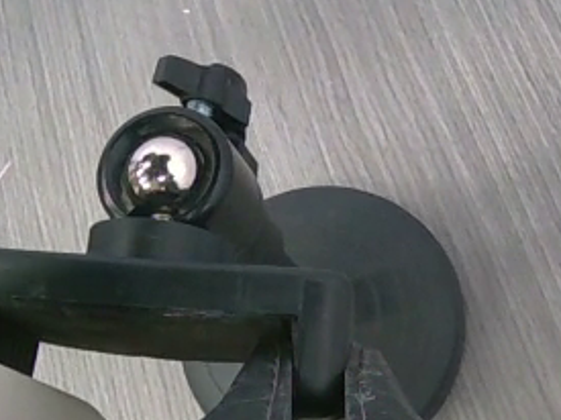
**Need depth of the flat cradle located at <137, 306> from the camera.
A. 0.09 m B. 0.13 m**
B

**What's the z-distance of the chrome ball joint located at <162, 172> from the camera?
A. 0.08 m B. 0.15 m C. 0.28 m D. 0.04 m**
B

**Can you tell if the point at <545, 239> is closer to the camera than the point at <268, 78>?
A. No B. Yes**
B

**Between the point at <268, 78> and the flat cradle located at <137, 306>, how far is it?
A. 0.25 m B. 2.66 m C. 0.55 m D. 1.21 m**
A

